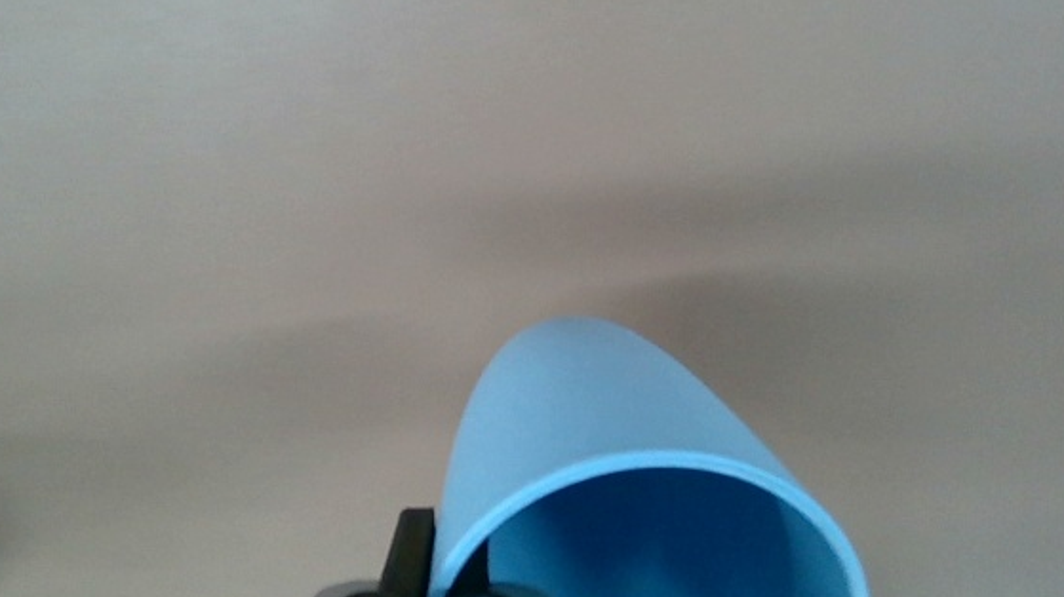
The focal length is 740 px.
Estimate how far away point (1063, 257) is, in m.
0.349
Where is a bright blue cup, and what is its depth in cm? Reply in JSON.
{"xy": [615, 489], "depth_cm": 21.7}
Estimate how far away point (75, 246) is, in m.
0.347
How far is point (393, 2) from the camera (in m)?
0.316
